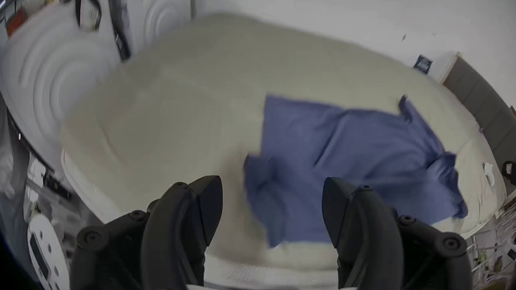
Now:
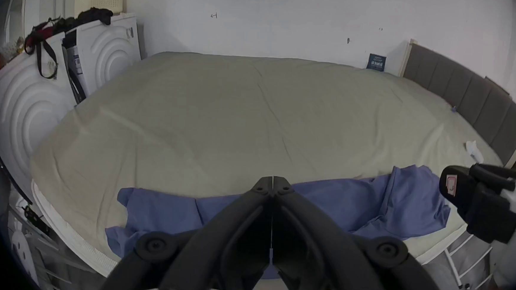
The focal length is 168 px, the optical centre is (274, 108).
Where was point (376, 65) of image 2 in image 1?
[422, 66]
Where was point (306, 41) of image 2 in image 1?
[366, 29]
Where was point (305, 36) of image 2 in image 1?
[366, 24]
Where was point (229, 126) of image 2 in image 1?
[323, 110]
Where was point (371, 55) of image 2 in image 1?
[420, 57]
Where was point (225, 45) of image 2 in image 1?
[285, 16]
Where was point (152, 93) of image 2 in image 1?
[226, 59]
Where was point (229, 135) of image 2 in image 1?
[325, 119]
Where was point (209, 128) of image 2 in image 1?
[305, 109]
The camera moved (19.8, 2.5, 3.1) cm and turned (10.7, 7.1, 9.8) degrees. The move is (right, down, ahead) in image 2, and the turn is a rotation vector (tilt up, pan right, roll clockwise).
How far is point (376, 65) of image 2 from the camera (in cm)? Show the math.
In image 1: (422, 66)
Lens distortion: too large to triangulate
Depth ≈ 120.8 cm
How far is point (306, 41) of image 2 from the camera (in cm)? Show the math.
In image 1: (366, 29)
Lens distortion: too large to triangulate
Depth ≈ 111.5 cm
